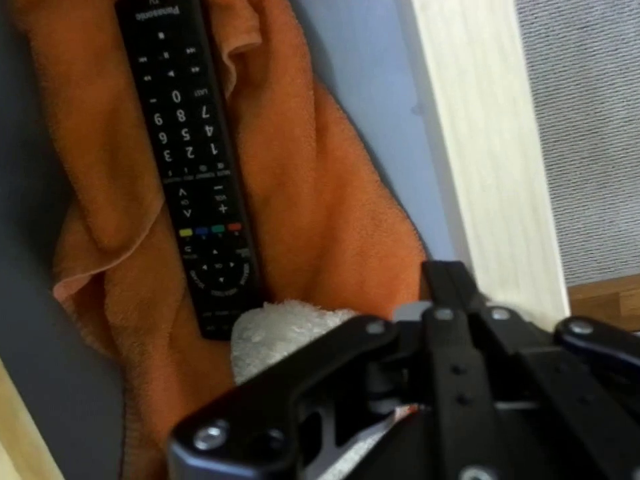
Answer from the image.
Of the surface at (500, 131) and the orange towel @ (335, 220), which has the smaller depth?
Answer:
Should be the surface at (500, 131).
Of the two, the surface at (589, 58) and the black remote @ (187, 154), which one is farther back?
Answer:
The surface at (589, 58) is further.
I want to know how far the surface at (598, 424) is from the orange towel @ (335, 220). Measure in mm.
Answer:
Around 235 mm.
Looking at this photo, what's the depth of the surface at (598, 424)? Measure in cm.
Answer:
Depth: 7.8 cm.
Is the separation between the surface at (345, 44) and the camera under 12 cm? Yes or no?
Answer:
No.
